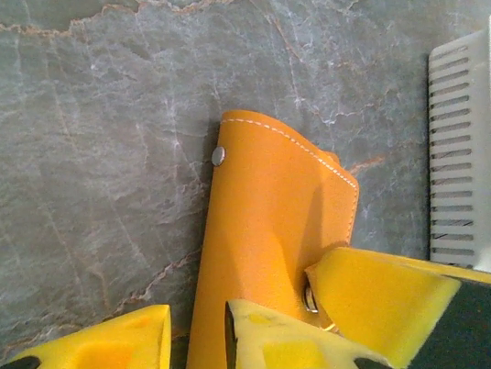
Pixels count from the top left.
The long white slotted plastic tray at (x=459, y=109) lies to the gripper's right.
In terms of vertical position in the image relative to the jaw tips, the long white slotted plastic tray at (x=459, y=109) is further up.
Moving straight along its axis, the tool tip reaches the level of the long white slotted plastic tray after 18.2 cm.
